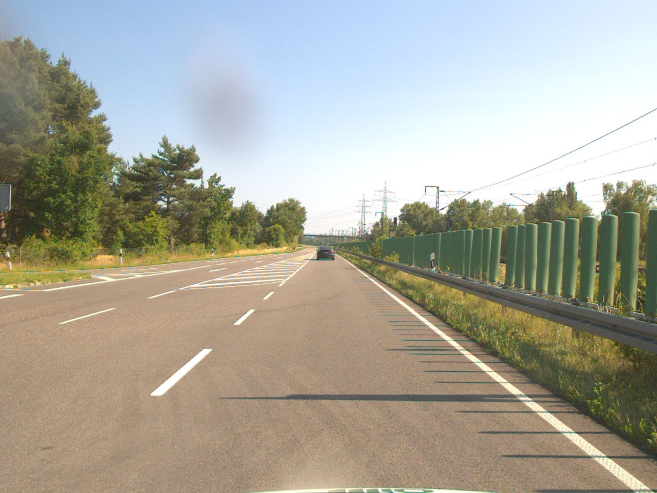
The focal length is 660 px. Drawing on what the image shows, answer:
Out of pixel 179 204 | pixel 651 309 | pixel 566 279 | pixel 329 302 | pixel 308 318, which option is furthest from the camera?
pixel 179 204

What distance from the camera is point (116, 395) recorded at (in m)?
6.88

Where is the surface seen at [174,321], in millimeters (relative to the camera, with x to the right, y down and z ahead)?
(-3088, 1429, 13372)

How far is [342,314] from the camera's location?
15.0m

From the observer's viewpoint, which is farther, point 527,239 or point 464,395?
point 527,239

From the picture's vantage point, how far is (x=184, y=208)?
2622 inches

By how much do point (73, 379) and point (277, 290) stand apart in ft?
48.0

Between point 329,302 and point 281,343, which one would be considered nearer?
point 281,343

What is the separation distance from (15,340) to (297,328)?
15.3 ft

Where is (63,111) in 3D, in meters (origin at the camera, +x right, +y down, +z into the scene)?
(-19.71, -9.57, 49.73)

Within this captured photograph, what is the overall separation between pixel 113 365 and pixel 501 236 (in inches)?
373

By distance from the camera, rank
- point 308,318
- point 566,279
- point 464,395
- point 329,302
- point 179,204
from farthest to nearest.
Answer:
point 179,204 > point 329,302 > point 308,318 > point 566,279 > point 464,395

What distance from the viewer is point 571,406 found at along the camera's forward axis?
6.52 m

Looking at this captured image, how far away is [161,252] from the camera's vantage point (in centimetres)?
5876

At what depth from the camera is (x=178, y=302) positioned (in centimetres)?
1736

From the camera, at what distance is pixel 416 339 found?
10.9m

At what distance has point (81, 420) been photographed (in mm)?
5811

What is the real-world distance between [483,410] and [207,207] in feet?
216

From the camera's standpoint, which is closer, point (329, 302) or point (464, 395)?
point (464, 395)

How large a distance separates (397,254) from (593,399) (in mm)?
26144

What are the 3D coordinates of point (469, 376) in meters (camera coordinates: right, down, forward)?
(1.68, 1.48, 7.87)

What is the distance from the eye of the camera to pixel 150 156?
70.5m

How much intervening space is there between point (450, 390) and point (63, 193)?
1527 inches
